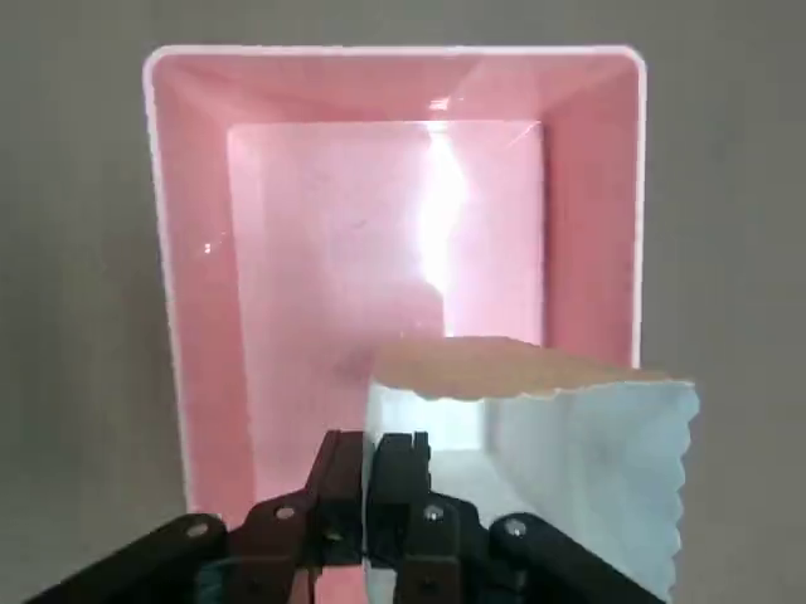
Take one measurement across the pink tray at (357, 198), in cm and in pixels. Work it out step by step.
True size ≈ 23.7 cm
Edges: (166, 285), (639, 285)
Size in the image = 639 − 166 = 473 px
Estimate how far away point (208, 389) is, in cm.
27.2
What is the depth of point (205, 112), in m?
0.28
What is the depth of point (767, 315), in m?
0.37
